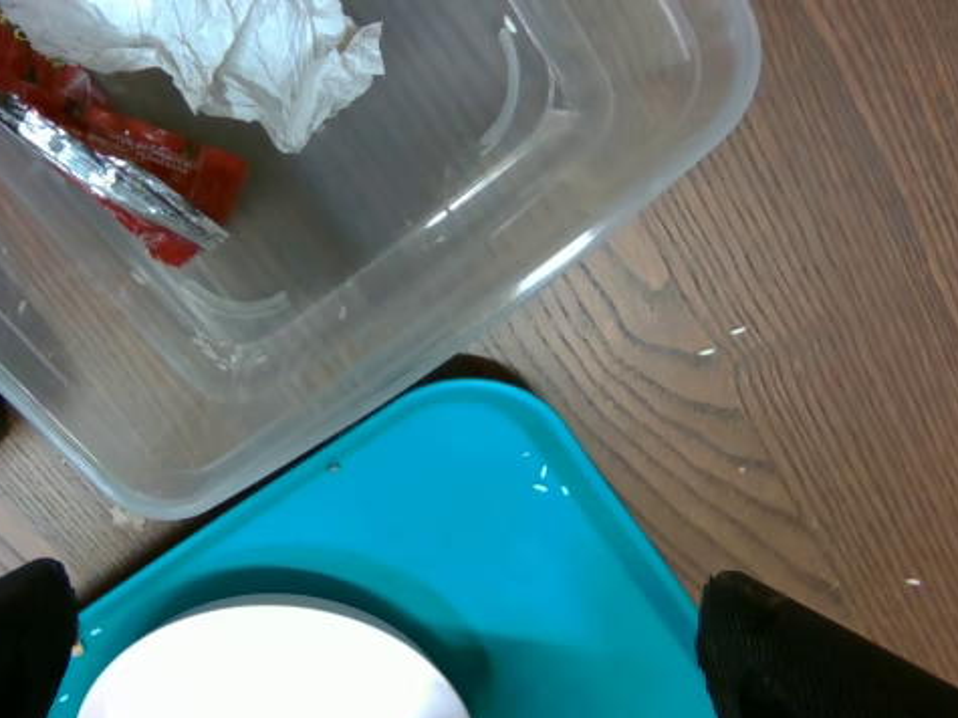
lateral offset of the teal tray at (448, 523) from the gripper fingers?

2.6 cm right.

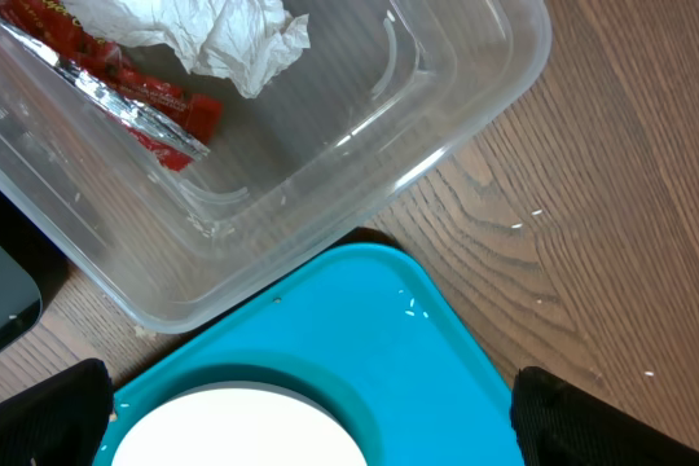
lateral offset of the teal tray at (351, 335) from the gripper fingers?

2.6 cm right.

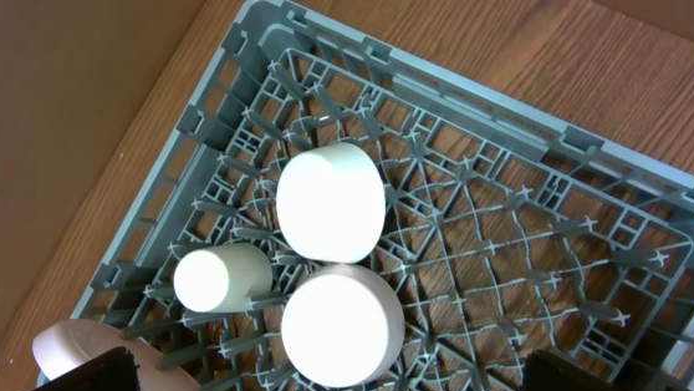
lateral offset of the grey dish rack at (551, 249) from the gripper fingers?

21.6 cm right.

